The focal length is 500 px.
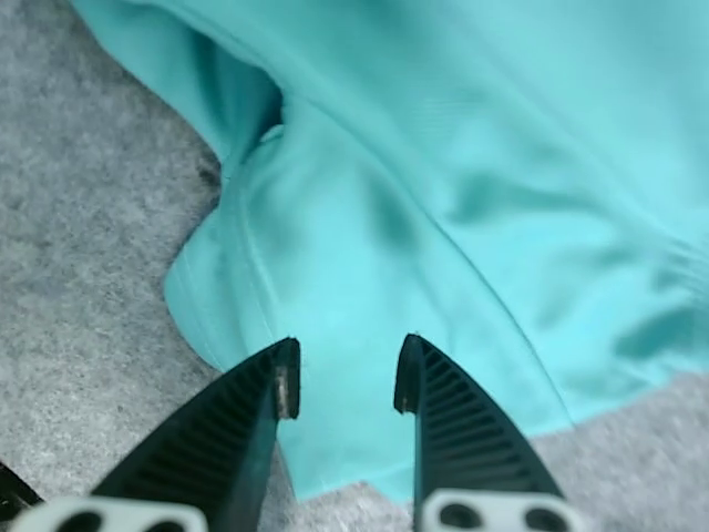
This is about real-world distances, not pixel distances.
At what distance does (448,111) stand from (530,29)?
0.104 ft

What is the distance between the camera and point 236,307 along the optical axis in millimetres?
173

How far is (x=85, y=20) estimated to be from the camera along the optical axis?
14.7 centimetres

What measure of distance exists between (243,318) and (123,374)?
51 mm

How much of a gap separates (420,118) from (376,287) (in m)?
0.057

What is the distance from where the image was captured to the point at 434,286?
0.171 m

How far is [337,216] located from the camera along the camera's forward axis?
0.163 m

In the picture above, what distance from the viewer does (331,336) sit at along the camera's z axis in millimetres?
175

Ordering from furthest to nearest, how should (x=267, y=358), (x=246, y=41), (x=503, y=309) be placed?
(x=503, y=309) → (x=246, y=41) → (x=267, y=358)

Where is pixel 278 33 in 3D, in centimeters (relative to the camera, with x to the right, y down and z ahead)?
(-2.0, -6.6, 14.6)

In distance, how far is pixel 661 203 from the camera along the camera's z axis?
0.167 meters

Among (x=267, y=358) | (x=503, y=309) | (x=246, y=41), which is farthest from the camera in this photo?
(x=503, y=309)

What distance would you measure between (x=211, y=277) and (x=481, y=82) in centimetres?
10.8

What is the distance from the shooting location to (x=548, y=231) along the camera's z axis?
0.168m

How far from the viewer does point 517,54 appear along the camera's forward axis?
0.150 metres

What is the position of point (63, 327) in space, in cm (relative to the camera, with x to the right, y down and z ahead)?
(-9.9, 2.4, 17.7)

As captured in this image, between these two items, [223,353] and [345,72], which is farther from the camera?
[223,353]

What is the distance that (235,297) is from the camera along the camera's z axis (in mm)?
172

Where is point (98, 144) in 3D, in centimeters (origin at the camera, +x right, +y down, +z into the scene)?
(-7.8, -3.6, 15.9)

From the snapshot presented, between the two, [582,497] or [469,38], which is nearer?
[469,38]

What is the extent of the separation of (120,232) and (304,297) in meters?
0.065

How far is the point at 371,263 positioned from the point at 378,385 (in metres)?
0.046
